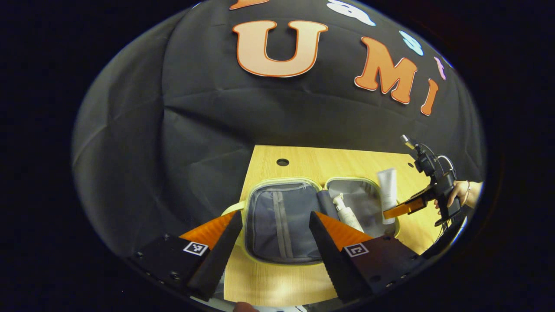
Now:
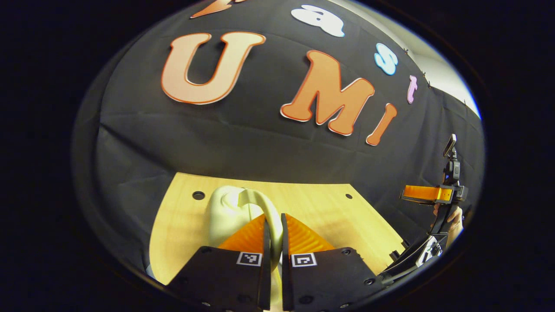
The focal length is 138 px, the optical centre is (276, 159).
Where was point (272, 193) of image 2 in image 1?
[348, 159]
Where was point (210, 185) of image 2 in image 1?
[291, 153]
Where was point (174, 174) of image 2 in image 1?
[253, 147]
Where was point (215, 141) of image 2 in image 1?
[300, 109]
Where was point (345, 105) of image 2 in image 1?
[400, 79]
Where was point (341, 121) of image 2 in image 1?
[400, 91]
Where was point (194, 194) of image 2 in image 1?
[278, 161]
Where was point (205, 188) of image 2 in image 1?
[287, 155]
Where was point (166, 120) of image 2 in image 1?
[248, 94]
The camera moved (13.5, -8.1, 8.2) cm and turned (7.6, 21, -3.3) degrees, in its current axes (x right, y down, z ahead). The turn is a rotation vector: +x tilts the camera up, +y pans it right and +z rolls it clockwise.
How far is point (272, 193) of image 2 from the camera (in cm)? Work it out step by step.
In image 1: (348, 159)
Lens distortion: too large to triangulate
Estimated depth: about 65.6 cm
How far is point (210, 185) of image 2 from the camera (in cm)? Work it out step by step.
In image 1: (291, 153)
Lens distortion: too large to triangulate
Estimated depth: about 58.0 cm
